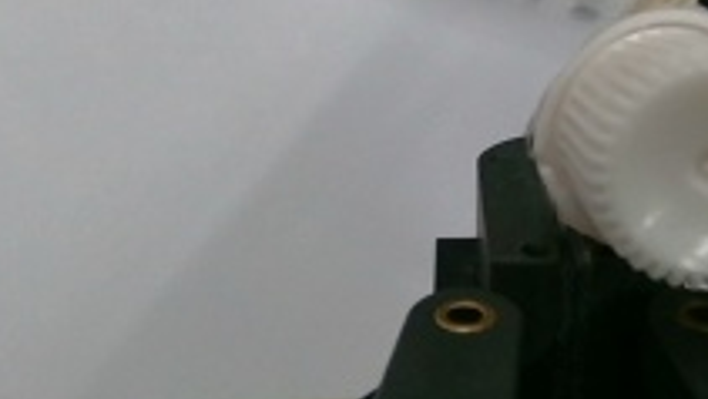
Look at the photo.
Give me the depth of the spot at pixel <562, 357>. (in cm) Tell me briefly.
The depth of the spot at pixel <562, 357> is 7.9 cm.
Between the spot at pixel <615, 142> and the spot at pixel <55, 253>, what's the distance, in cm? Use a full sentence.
A straight line from the spot at pixel <615, 142> to the spot at pixel <55, 253> would be 25.0 cm long.
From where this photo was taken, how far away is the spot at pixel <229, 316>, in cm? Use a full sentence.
The spot at pixel <229, 316> appears at a camera distance of 25.9 cm.
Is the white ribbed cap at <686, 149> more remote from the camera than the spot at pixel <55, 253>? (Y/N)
N
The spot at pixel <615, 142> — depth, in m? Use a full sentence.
The spot at pixel <615, 142> is at a depth of 0.069 m.
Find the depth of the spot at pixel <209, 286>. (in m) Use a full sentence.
From the viewpoint of this photo, the spot at pixel <209, 286> is 0.267 m away.
